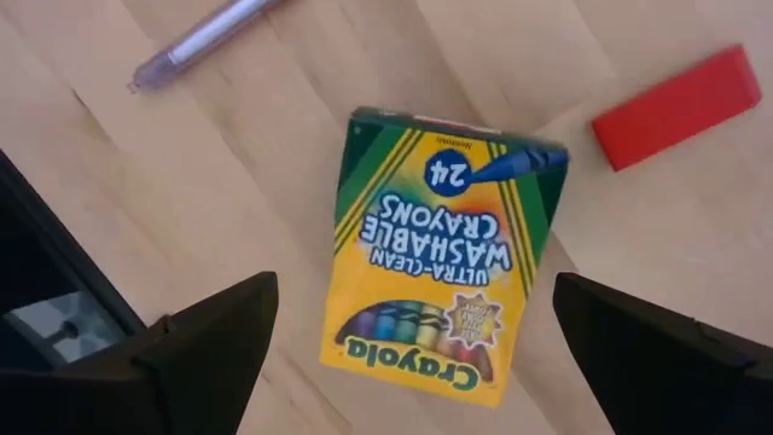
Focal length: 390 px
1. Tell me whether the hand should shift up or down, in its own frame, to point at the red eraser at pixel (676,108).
up
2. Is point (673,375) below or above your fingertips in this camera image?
below
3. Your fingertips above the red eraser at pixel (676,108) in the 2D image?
no
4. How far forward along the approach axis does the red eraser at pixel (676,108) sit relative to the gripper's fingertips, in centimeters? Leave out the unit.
3.5
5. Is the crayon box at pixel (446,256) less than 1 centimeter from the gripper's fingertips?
no
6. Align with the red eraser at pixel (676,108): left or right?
right
